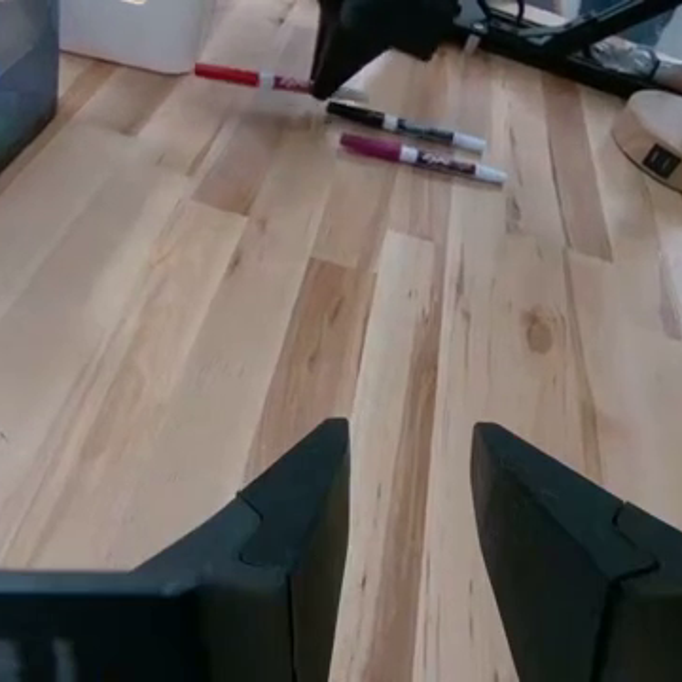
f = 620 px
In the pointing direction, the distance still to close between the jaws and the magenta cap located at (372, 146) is 15.7 inches.
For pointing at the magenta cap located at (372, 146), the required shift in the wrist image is up.
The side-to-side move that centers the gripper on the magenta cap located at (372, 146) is 0.3 inches left.
